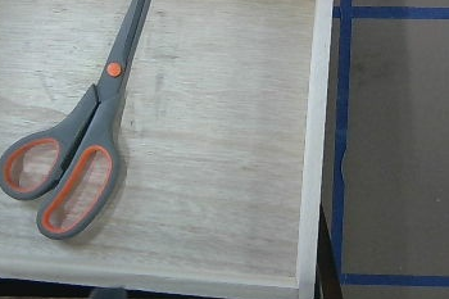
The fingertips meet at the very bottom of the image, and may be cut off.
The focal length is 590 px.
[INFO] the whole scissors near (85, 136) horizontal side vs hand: left
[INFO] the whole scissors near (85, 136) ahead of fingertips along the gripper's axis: 251 mm
